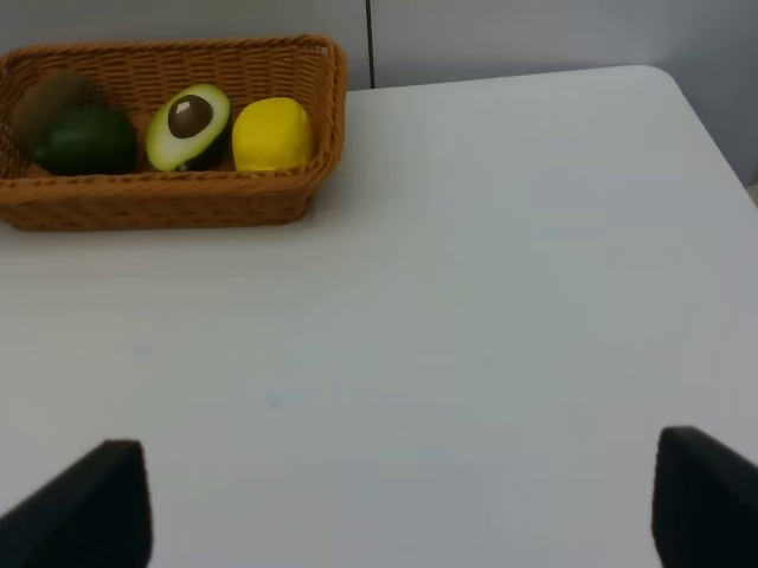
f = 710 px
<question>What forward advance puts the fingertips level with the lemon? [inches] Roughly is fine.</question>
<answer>It's 16 in.</answer>
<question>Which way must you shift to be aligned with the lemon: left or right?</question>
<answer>Going by the photo, left.</answer>
